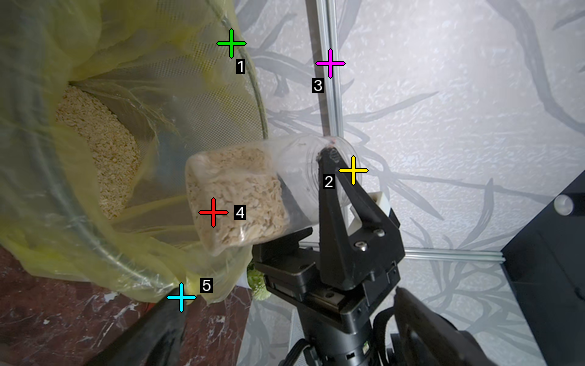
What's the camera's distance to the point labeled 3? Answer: 0.383 m
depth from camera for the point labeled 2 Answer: 0.169 m
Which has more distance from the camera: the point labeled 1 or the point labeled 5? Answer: the point labeled 1
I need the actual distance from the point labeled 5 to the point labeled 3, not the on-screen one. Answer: 0.408 m
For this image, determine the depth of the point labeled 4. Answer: 0.103 m
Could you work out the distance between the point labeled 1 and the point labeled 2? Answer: 0.208 m
